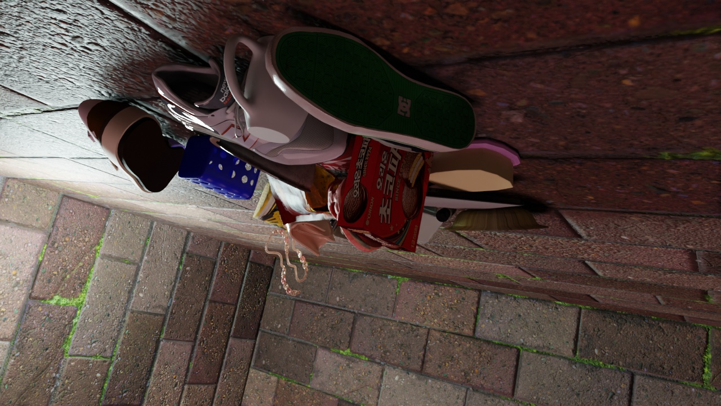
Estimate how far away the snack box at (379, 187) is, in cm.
63.7
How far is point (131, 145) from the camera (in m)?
0.857
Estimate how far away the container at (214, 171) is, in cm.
93.7
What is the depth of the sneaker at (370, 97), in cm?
51.5
